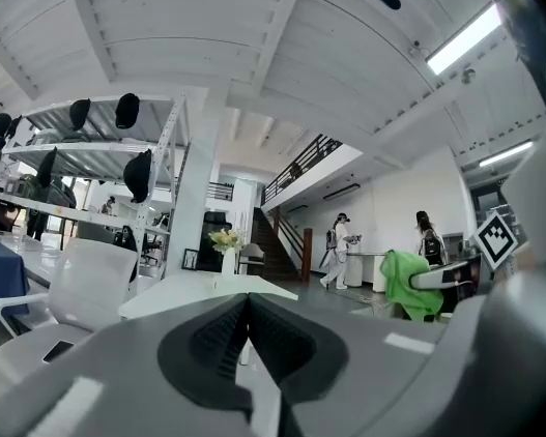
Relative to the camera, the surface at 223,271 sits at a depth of 0.844 meters.
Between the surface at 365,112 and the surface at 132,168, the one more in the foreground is the surface at 132,168.
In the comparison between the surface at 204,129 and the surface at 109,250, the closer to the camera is the surface at 109,250.
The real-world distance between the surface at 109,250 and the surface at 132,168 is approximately 0.394 meters.
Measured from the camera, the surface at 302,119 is 1.909 meters away.
